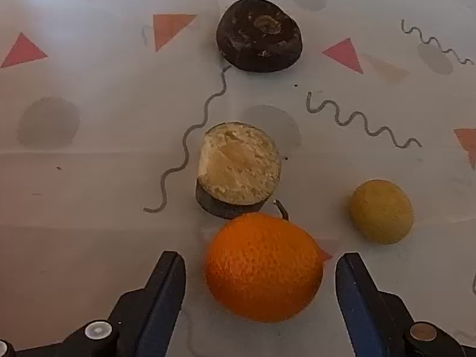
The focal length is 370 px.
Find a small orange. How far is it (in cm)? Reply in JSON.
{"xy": [263, 263], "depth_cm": 10.5}
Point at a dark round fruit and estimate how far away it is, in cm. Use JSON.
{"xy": [256, 35], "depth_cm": 17.2}
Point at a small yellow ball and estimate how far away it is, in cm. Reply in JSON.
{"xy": [379, 207], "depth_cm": 14.3}
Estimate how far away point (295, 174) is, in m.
0.163
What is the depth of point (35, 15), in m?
0.170
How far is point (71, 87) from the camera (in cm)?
15.6
